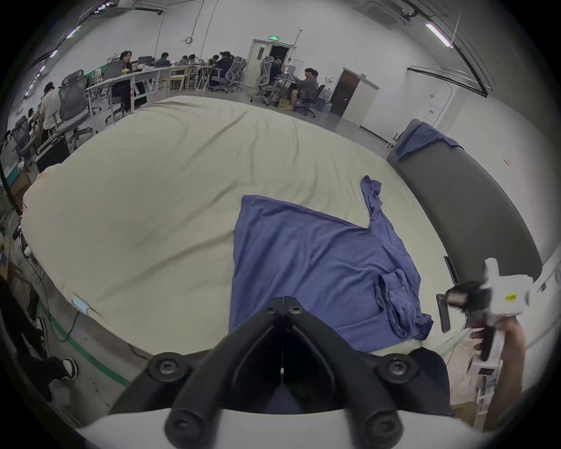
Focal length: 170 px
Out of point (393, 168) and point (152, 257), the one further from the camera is point (393, 168).
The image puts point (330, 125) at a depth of 152 inches.
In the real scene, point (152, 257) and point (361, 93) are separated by 308 inches, point to point.
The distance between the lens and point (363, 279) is 14 inches.
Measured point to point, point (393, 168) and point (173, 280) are 62 inches apart.
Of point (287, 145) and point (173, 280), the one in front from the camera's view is point (173, 280).
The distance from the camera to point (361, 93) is 189 inches.
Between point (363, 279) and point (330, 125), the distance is 183 inches.
